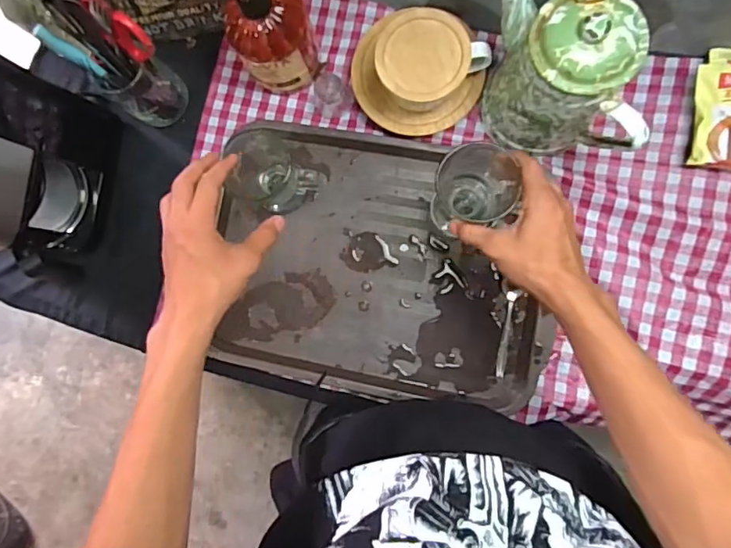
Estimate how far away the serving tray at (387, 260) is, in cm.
65.1
